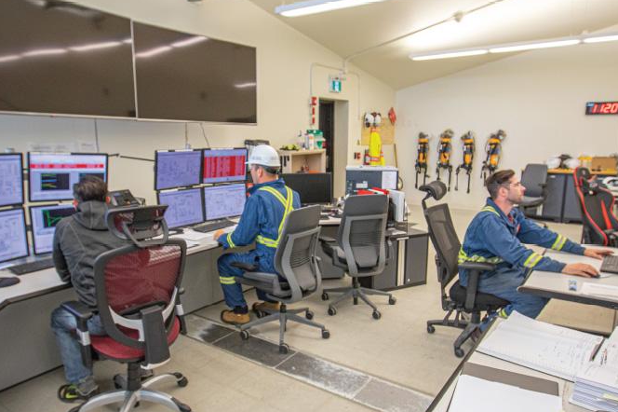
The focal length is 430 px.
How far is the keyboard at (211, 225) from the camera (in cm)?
354.5
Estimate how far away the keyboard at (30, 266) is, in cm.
245.7
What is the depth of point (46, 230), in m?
2.596
